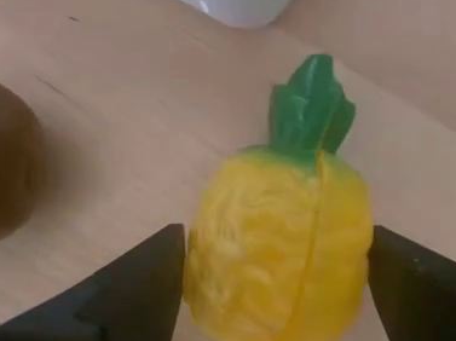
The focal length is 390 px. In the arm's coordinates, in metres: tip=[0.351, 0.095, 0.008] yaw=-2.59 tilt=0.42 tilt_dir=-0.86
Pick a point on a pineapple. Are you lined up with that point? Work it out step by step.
Pineapple: at (277, 261)
Going straight down, the gripper lands at: (283, 239)
Error right in the picture ≈ -0.002 m
Error up in the picture ≈ -0.003 m
Picture right, in the arm's axes = (cos(yaw), sin(yaw)) = (cos(-2.59), sin(-2.59)) = (-0.852, -0.524)
Picture up, in the arm's axes = (-sin(yaw), cos(yaw)) = (0.524, -0.852)
Move = error right × picture right + error up × picture up = -0.002 × (-0.852, -0.524) + (-0.003) × (0.524, -0.852) = (0.000, 0.004) m
Target = tip + move = (0.351, 0.095) + (0.000, 0.004) = (0.351, 0.099) m
Length of the move = √(0.000² + 0.004²) = 0.004 m
Lined up (within 0.02 m)? 0.004 < 0.02, so yes
